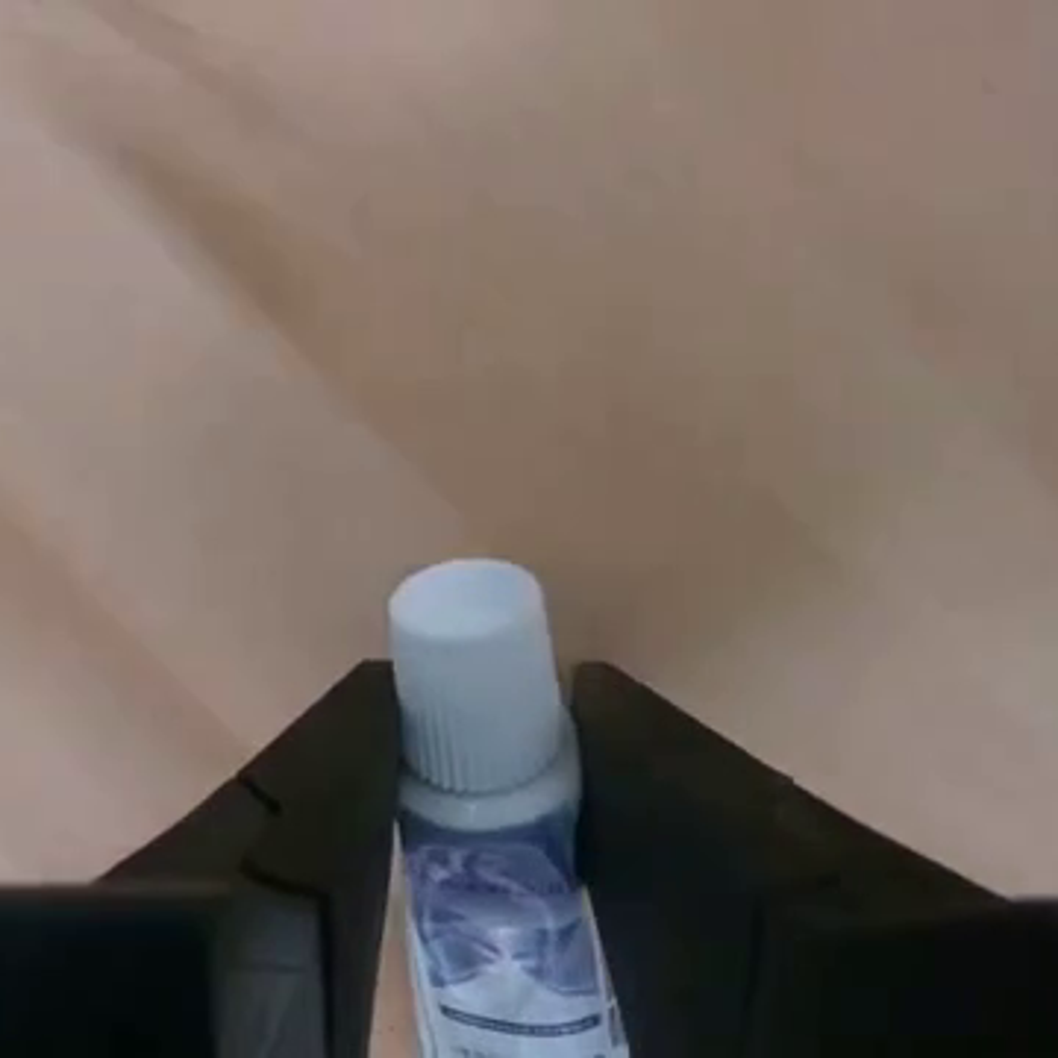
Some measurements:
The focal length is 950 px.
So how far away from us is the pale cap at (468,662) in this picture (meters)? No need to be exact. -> It's 0.09 m away.
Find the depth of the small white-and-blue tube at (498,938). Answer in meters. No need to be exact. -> It's about 0.10 m away.
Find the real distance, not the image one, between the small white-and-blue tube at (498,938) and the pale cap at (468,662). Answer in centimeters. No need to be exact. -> About 3 cm apart.
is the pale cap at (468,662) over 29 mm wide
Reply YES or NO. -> NO
